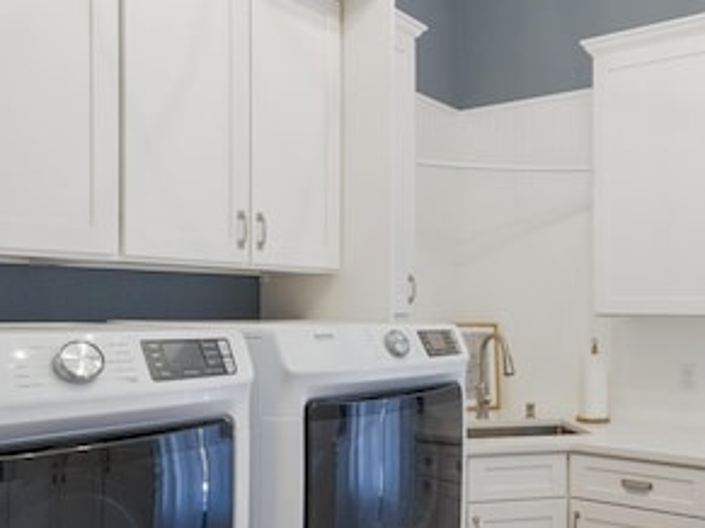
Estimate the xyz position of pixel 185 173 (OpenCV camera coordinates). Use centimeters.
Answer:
(-41, -22, 191)

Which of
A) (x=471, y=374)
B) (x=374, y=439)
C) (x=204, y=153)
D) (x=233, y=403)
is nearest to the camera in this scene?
(x=233, y=403)

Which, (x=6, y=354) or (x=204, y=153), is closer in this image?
(x=6, y=354)

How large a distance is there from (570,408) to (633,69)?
148 cm

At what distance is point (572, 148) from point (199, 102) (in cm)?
184

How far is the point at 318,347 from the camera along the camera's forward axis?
144cm

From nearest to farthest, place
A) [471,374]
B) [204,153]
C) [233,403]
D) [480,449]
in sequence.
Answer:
[233,403] < [204,153] < [480,449] < [471,374]

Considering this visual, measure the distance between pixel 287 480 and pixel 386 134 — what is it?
1.23 metres

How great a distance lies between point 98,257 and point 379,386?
0.72m

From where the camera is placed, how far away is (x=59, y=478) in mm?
1071

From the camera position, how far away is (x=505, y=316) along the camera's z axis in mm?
3259

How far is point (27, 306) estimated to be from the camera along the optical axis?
6.37 ft

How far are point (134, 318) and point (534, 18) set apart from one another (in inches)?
92.7

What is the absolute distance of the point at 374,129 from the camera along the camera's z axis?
2.27m

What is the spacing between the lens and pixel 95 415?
43.1 inches

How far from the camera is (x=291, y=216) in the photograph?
7.14 ft

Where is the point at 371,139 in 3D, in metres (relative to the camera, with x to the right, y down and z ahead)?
(0.08, -0.39, 2.28)

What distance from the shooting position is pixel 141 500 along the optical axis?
1.16 meters

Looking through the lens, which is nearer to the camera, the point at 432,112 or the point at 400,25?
the point at 400,25

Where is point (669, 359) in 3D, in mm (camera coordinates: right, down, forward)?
(1337, 401, 2738)

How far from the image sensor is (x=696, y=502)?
6.85 feet

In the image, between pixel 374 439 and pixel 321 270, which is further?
pixel 321 270

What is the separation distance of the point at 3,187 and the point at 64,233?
0.15 m
